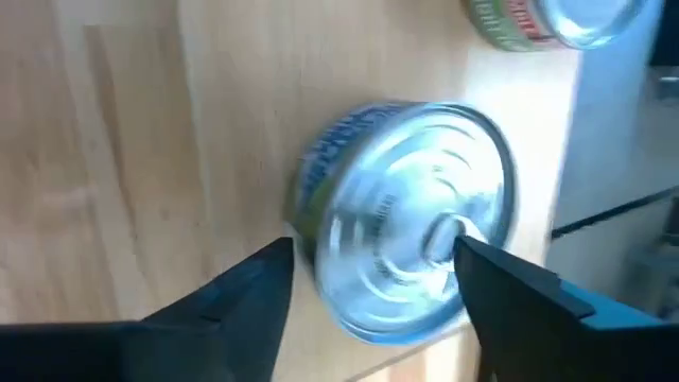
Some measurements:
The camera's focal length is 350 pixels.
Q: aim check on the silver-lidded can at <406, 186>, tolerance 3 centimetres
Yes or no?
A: yes
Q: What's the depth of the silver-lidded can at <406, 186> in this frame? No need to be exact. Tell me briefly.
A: Roughly 12 centimetres.
